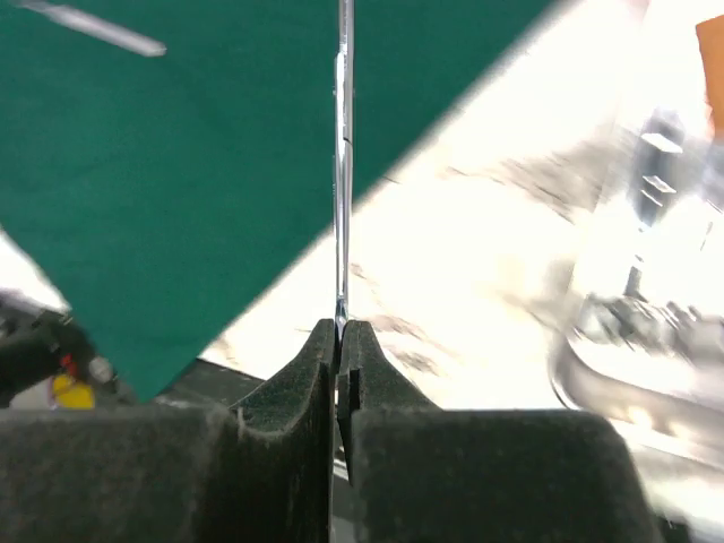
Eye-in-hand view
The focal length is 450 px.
Input: What's the range from the camera to the surface at [102, 83]?
Output: Looks like 33.3 cm.
Input: Which of the two, the surface at [645, 42] or the surface at [413, 204], is further from the camera?
Output: The surface at [413, 204] is deeper.
Input: Can you tell how far the surface at [240, 315] is from the camera?
Output: It's roughly 36.4 cm from the lens.
Input: Estimate how far from the lens the surface at [318, 91] is.
Output: Somewhere near 27.2 cm.
